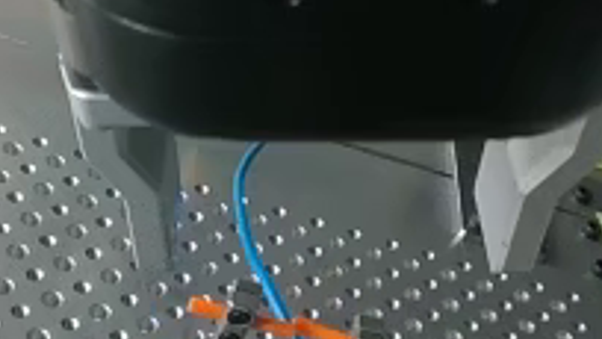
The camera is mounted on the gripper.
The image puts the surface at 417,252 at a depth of 18 in.
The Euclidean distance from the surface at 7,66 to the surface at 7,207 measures 4 in.
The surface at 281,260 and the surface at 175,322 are 3 in apart.
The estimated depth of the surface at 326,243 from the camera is 17 in.
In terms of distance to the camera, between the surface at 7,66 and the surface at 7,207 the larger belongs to the surface at 7,66.
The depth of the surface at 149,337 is 14 in.
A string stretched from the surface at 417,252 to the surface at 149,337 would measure 6 in.
